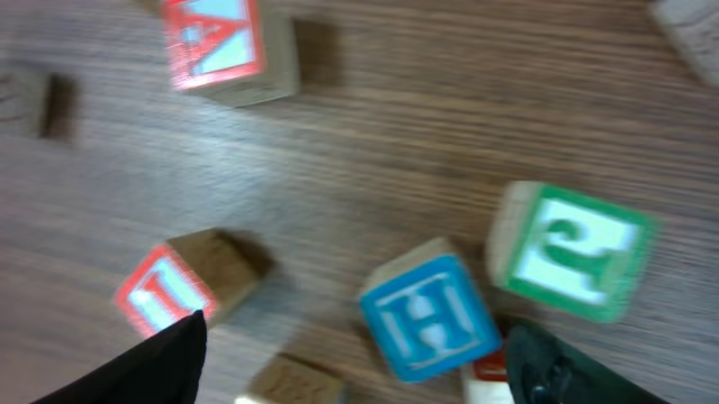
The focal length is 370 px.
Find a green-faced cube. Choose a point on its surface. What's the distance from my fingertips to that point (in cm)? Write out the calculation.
Where the fingertips would meet: pixel (355, 334), depth ≈ 9.5 cm
Green-faced cube: pixel (567, 245), depth ≈ 9.5 cm
Ahead = object depth − fingertip depth = 9.5 − 9.5 = 0.0 cm
Right of the fingertips ≈ 5.5 cm
Down from the fingertips ≈ -2.3 cm
Straight-line distance = √(ahead² + right² + down²) = √(0.0² + 5.5² + (-2.3)²) = 6.0 cm
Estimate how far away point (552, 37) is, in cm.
11.9
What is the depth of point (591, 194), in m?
0.120
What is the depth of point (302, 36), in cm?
13.6
